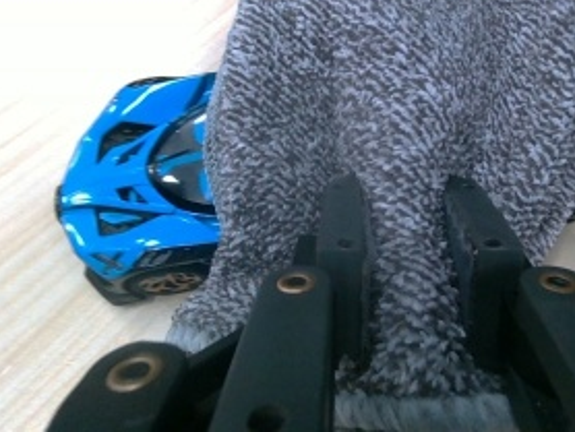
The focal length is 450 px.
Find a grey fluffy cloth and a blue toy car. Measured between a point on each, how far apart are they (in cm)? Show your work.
Grey fluffy cloth: pixel (406, 75), depth ≈ 9.9 cm
Blue toy car: pixel (135, 209), depth ≈ 12.8 cm
Gap in the image plane ≈ 8.1 cm
Depth gap = 12.8 − 9.9 = 2.9 cm
Straight-line distance = √(gap in the image plane² + depth gap²) = √(8.1² + 2.9²) = 8.6 cm
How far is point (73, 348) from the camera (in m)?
0.13
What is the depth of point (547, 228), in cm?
9.9
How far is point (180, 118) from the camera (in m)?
0.14
